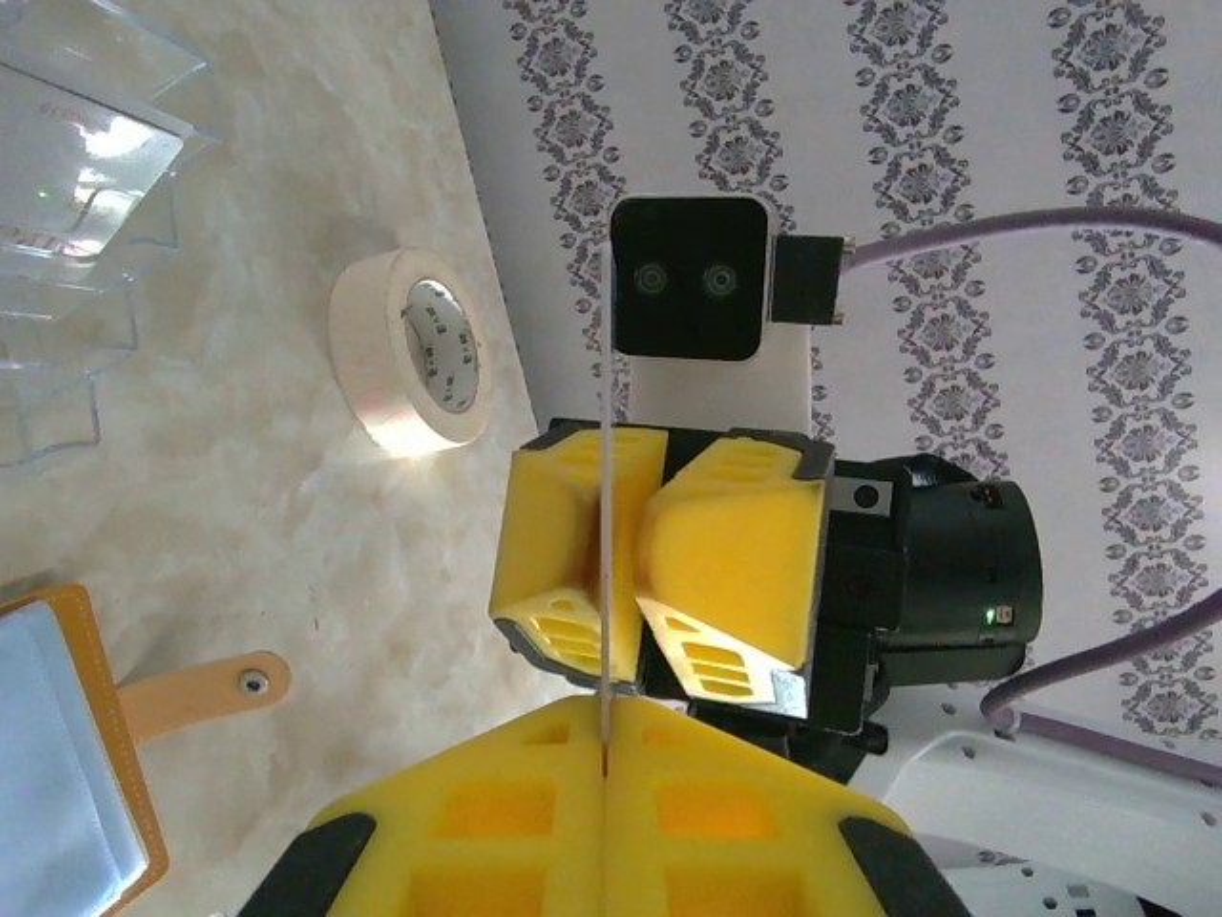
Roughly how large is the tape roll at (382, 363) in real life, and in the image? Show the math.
Actual size ≈ 11.2 cm
Opposite edges: (385, 252), (435, 452)
Size in the image = √((435 - 385)² + (452 - 252)²) = 206 px
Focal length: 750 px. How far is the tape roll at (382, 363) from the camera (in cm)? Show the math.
Distance from the camera = focal length · actual size / size in the image = 750 · 11.2 / 206 = 40.8 cm
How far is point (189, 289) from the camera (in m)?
0.310
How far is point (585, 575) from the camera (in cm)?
12.2
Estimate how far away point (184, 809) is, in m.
0.266
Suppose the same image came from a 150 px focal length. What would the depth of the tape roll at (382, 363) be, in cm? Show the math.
Distance from the camera = focal length · actual size / size in the image = 150 · 11.2 / 206 = 8.2 cm
